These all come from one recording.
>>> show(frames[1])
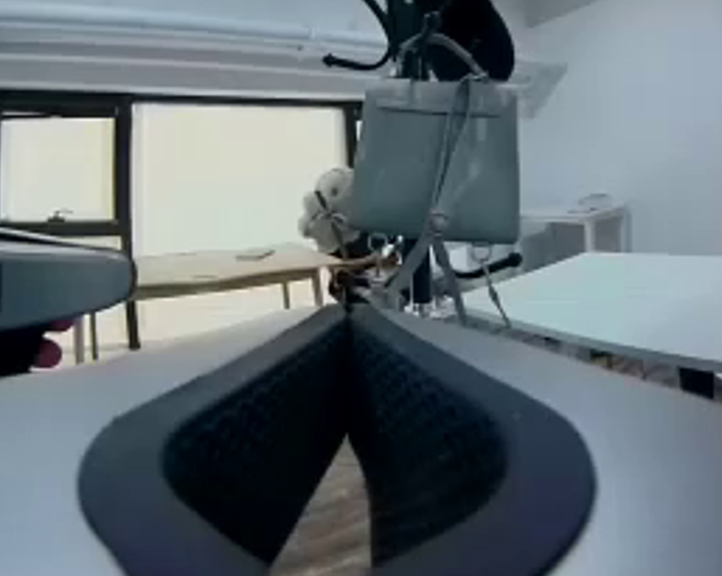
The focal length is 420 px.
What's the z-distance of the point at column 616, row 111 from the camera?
Estimated at 291 centimeters.
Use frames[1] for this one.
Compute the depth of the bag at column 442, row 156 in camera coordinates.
Roughly 45 centimeters.
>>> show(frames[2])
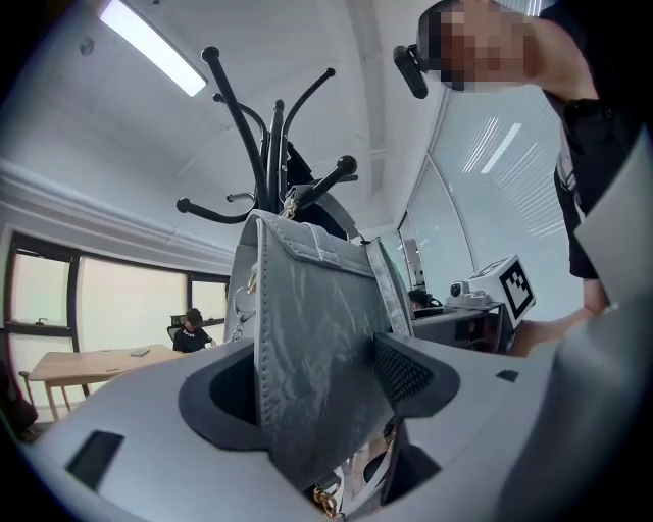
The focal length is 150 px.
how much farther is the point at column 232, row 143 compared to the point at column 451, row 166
60 centimeters more distance.
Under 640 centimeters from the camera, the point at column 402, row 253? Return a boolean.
true
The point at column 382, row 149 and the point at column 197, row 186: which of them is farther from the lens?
It would be the point at column 382, row 149.
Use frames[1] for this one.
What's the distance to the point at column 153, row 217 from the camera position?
Estimated at 267 centimeters.
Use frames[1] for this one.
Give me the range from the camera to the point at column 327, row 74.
That's 274 centimeters.
